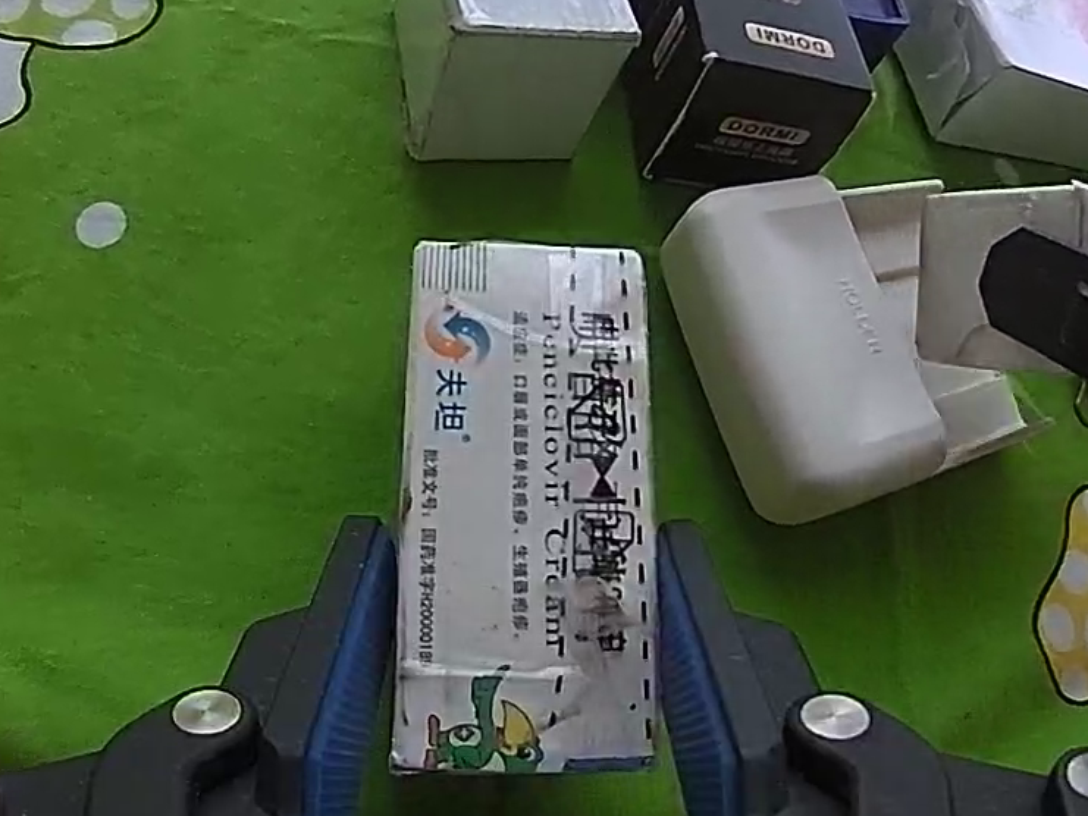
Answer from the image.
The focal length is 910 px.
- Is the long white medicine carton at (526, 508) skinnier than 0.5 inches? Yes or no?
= no
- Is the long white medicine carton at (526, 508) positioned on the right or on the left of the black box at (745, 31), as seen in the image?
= left
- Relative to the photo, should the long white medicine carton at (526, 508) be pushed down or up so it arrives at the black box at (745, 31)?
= up
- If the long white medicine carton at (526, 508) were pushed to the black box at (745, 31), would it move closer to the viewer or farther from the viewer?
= farther
